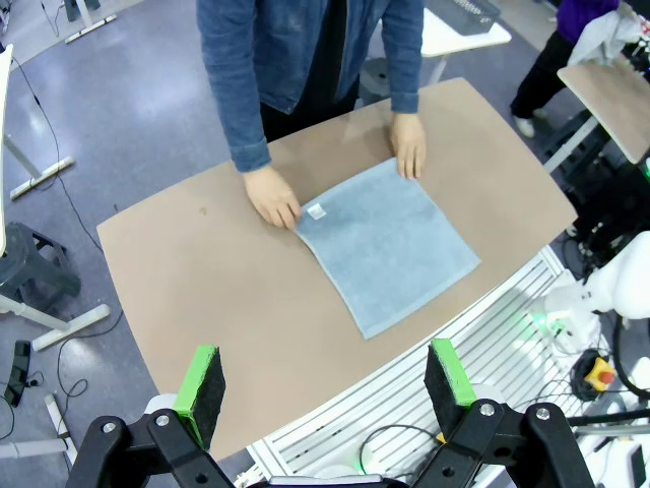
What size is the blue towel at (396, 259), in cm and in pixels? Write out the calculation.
Physical size: about 34.3 cm
Edges: (346, 181), (424, 303)
Size in the image = sqrt((424 - 346)^2 + (303 - 181)^2) = 145 px
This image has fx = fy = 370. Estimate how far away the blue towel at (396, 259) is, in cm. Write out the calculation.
Depth = focal length * physical size / size in the image = 370 * 34.3 / 145 = 87.5 cm
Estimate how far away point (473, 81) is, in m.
2.409
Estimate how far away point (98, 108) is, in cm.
201.3
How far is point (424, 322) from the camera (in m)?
0.770
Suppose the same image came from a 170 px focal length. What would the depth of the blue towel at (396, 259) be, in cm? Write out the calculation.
Depth = focal length * physical size / size in the image = 170 * 34.3 / 145 = 40.2 cm
